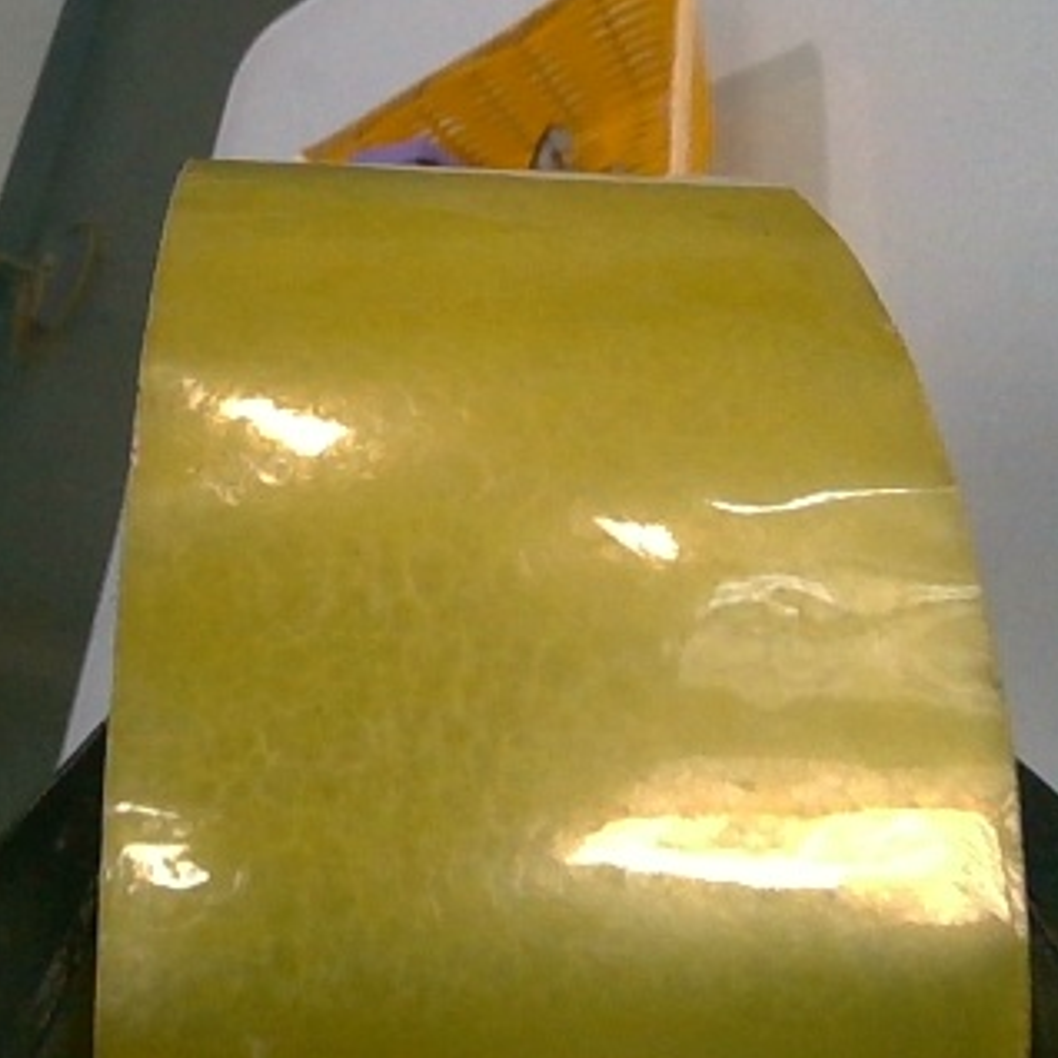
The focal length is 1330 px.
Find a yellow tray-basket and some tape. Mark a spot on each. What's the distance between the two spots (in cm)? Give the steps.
Yellow tray-basket: pixel (593, 84), depth ≈ 59.9 cm
Tape: pixel (563, 816), depth ≈ 6.8 cm
Difference in the image plane ≈ 17.4 cm
Depth difference = 59.9 − 6.8 = 53.1 cm
Distance = √(difference in the image plane² + depth difference²) = √(17.4² + 53.1²) = 55.9 cm
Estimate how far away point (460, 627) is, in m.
0.071
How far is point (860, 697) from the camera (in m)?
0.071
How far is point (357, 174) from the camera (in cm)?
9.5
